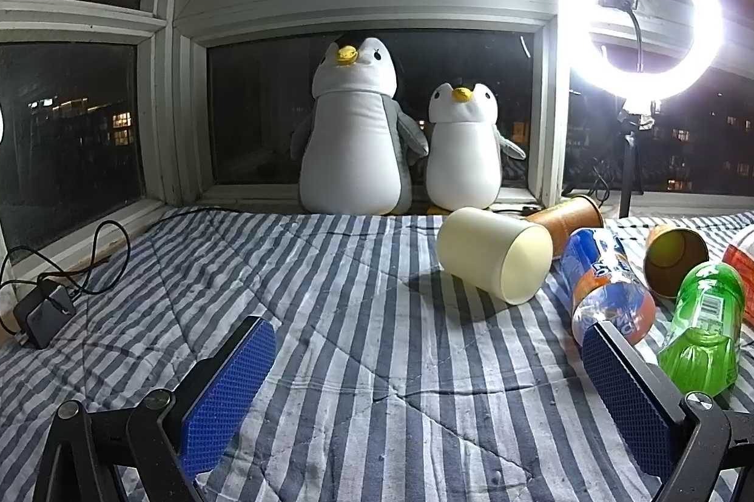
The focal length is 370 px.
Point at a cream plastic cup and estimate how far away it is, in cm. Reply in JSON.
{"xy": [503, 254], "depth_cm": 30.3}
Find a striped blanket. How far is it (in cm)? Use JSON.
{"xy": [426, 424], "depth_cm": 19.8}
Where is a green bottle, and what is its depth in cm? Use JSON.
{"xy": [699, 356], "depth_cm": 18.2}
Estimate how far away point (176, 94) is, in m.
0.584
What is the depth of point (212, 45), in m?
0.599
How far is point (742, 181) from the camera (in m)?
0.661
